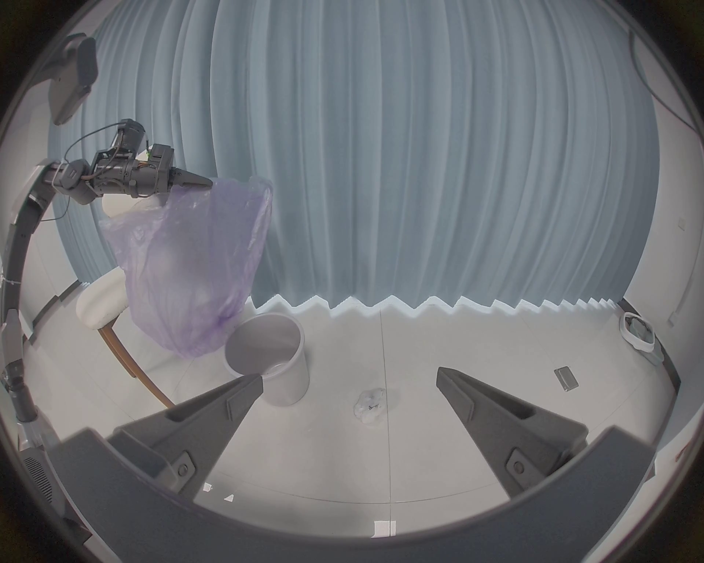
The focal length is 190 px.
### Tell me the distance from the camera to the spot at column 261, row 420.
18.5 inches from the camera.

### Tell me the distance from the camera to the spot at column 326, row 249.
27.9 inches from the camera.

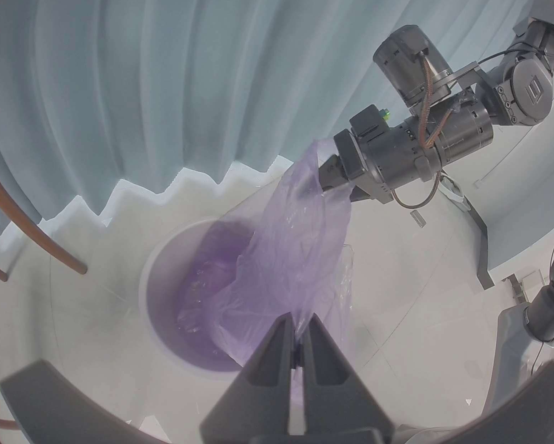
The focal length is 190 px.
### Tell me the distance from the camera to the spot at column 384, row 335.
18.8 inches from the camera.

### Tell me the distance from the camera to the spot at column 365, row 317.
19.7 inches from the camera.

